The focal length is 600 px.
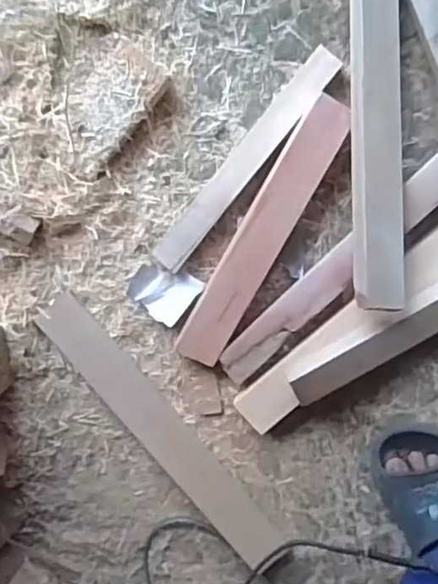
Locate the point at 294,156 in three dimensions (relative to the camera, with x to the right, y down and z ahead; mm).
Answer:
(92, -164, 719)

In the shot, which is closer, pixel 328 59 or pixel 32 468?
pixel 328 59

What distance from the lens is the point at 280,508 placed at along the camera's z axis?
0.834m

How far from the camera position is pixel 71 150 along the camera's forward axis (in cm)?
76.1

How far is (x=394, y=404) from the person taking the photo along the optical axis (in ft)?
2.636

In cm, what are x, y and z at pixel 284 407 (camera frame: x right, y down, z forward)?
(8.4, 14.9, 78.5)

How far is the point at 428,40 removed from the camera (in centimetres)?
71.1

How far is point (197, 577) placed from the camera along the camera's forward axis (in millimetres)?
856

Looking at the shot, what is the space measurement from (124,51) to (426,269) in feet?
1.519

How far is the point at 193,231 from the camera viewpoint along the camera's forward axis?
777 mm

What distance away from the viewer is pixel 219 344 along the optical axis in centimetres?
78.2

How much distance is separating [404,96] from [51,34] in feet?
1.500

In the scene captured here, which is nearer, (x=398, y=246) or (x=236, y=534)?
(x=398, y=246)

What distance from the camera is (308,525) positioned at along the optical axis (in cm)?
83.5

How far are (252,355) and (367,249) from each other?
0.206 metres

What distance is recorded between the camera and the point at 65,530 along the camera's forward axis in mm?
838

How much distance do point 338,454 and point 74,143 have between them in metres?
0.538

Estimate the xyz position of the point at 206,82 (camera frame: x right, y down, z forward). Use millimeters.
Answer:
(-16, -271, 768)

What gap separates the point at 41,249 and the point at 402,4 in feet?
1.814

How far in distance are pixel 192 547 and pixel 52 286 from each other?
0.405 meters
